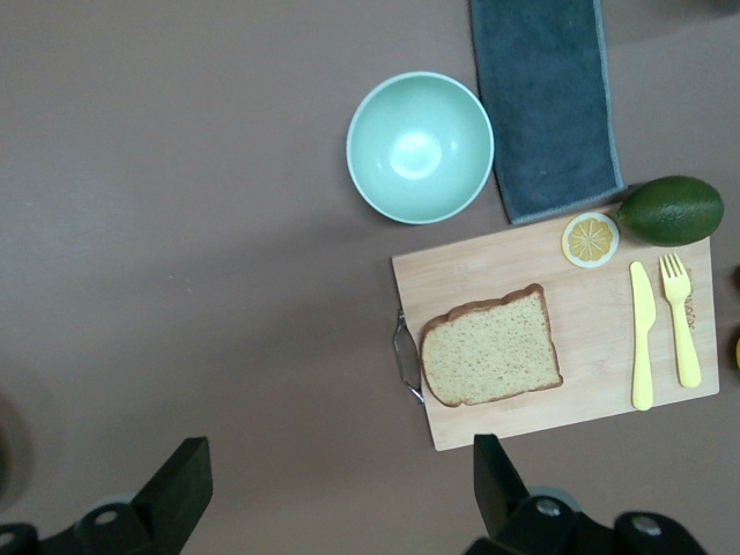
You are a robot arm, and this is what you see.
Q1. Which object is smaller, the mint bowl at (420, 135) or the lemon slice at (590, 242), in terms of real physical size?
A1. The lemon slice.

Q2. Horizontally, relative to the lemon slice, is the mint bowl at (420, 135) left or right in the picture?
A2. Left.

Q3. which direction does the grey cloth at (540, 54) need to be dragged to reach the mint bowl at (420, 135), right or left?
A3. Left.

